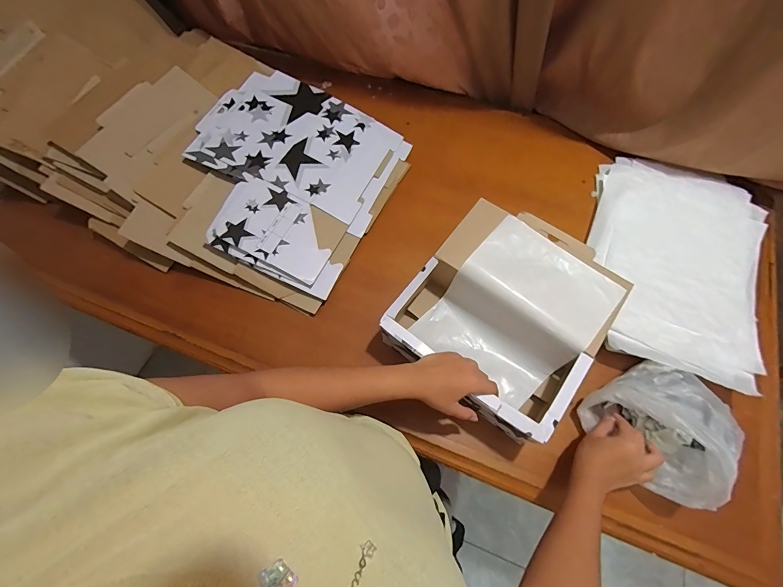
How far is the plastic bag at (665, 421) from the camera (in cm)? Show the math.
Edges: (607, 383), (730, 499)
Actual size ≈ 24.3 cm
Size in the image = sqrt((730 - 607)^2 + (499 - 383)^2) = 169 px
Focal length ≈ 350 px
Distance = focal length * actual size / size in the image = 350 * 24.3 / 169 = 50.3 cm
